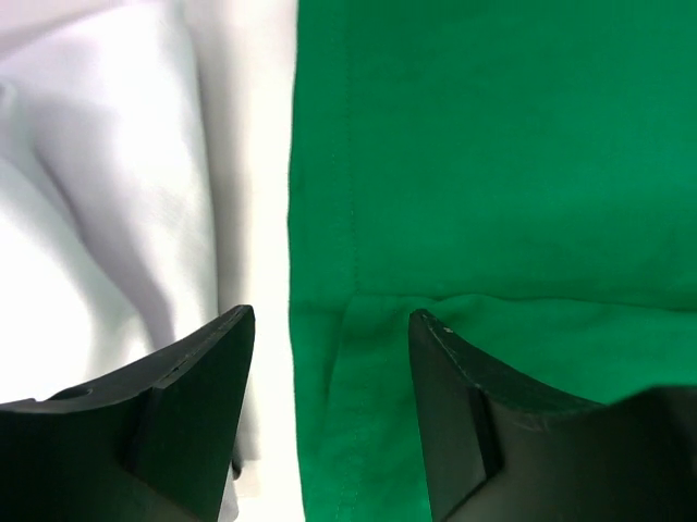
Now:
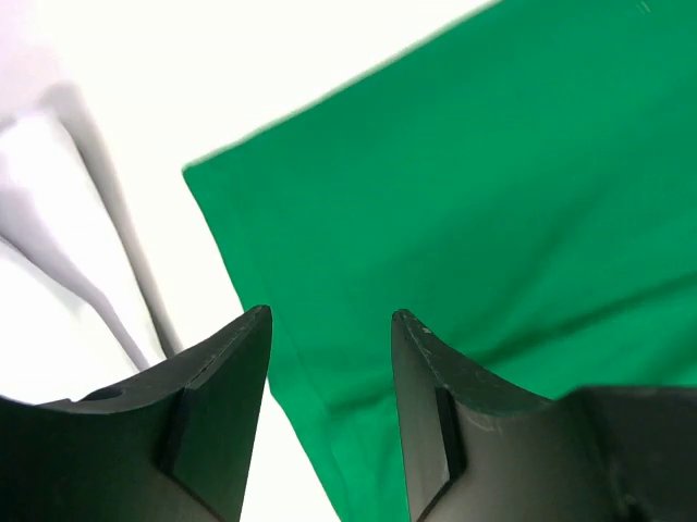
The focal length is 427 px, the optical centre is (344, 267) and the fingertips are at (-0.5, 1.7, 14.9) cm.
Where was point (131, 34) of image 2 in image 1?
out of view
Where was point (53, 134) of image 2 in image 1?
[160, 35]
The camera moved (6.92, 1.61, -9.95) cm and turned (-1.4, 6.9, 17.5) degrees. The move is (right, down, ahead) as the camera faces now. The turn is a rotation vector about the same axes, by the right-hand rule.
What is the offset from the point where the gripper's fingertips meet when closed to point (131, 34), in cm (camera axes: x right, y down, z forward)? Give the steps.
Match in image 1: out of view, so can't triangulate
Depth ≈ 25.9 cm
Right of the camera ≈ -13.1 cm
Down from the camera ≈ -14.4 cm
Offset = (right, down, depth) − fingertips = (-13.1, -14.4, 25.9) − (-0.5, 1.7, 14.9) = (-12.6, -16.1, 11.0) cm
If I closed now, would that point be between the fingertips? no
